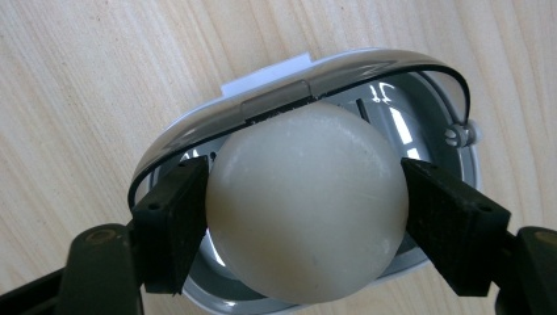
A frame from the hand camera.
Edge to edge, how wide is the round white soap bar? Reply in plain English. The width across the round white soap bar works out to 5.7 centimetres.
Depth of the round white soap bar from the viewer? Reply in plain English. The round white soap bar sits 7.7 centimetres from the camera.
